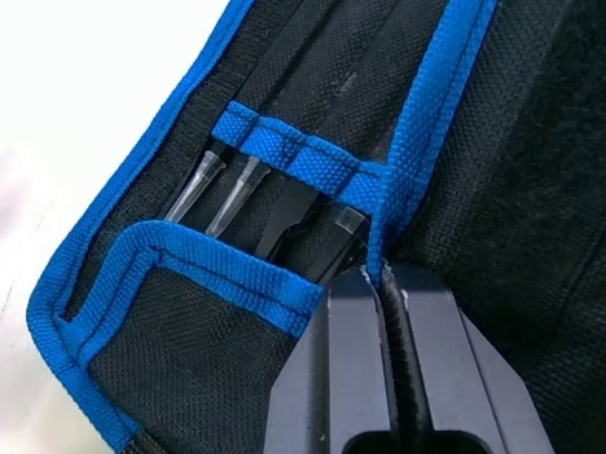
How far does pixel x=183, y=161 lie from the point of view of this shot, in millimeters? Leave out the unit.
145
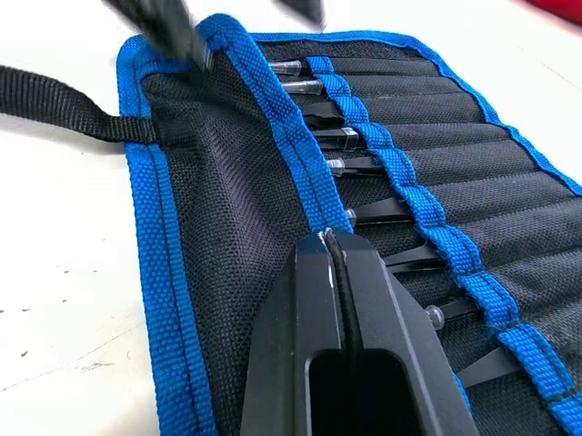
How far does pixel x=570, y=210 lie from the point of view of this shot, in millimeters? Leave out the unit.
141
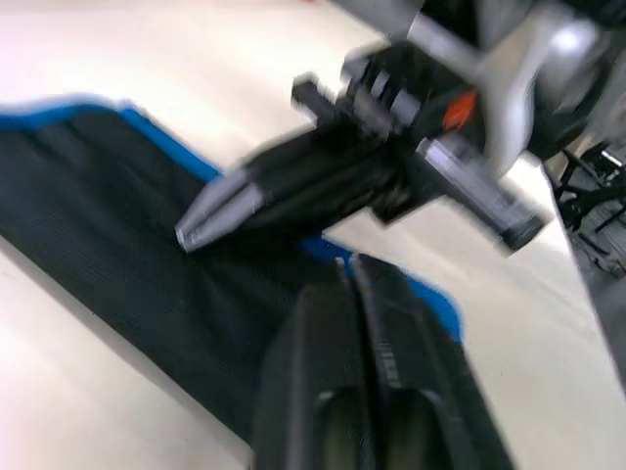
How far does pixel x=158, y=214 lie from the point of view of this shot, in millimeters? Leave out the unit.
124
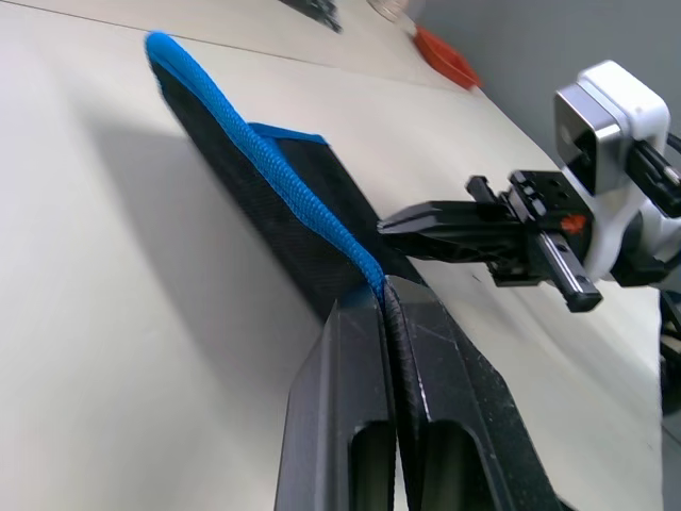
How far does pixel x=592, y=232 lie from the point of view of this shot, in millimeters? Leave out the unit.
214
